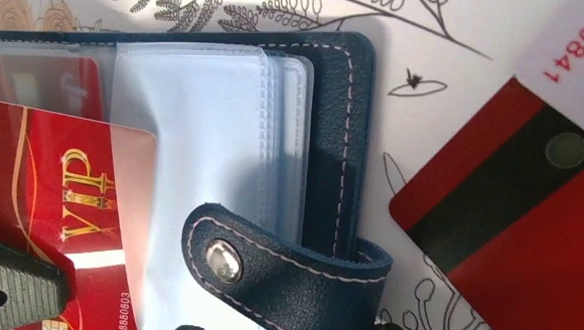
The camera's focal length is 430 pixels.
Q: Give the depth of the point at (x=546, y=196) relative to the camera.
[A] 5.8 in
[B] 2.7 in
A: B
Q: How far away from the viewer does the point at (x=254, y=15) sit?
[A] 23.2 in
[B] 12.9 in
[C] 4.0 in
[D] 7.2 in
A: C
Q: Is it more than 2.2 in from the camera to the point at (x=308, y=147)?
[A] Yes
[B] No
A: A
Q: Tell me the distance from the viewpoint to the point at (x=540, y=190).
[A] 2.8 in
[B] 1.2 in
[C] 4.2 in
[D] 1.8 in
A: A
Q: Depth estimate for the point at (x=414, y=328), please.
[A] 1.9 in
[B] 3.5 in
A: B
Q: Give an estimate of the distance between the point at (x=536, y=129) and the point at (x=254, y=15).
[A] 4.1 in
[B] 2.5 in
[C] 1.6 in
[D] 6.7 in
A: B
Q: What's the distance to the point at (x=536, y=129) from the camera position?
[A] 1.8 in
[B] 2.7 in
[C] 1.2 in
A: B
